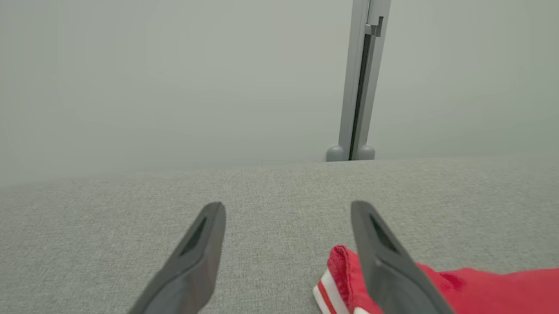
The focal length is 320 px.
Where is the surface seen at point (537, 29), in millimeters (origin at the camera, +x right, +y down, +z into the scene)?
(540, -270, 638)

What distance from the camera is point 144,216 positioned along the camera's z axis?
0.287 m

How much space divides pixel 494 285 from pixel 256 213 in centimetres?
19.2

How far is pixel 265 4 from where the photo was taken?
0.597 meters

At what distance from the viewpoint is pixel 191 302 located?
0.072 metres

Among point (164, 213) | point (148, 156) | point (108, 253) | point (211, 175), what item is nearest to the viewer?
point (108, 253)

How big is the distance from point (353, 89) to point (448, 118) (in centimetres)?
24.4

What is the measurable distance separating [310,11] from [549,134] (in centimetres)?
67.8

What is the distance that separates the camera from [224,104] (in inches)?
26.52

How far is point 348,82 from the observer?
67.5 cm

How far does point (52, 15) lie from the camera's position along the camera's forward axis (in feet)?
1.900

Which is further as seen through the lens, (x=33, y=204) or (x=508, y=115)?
(x=508, y=115)

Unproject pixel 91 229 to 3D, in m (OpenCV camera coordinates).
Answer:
(-0.162, 0.063, 0.272)

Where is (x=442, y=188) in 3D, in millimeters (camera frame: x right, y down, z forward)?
(171, 33, 318)

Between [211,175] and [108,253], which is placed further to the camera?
[211,175]

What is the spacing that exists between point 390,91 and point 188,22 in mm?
424

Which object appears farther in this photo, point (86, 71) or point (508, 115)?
point (508, 115)

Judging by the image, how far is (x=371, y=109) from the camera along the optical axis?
701 millimetres

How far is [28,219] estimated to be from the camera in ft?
0.961

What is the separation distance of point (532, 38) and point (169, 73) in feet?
2.469

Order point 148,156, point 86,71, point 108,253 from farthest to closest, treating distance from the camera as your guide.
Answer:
point 148,156 > point 86,71 > point 108,253

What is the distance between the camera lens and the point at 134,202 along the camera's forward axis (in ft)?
1.027

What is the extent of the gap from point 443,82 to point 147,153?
664 millimetres
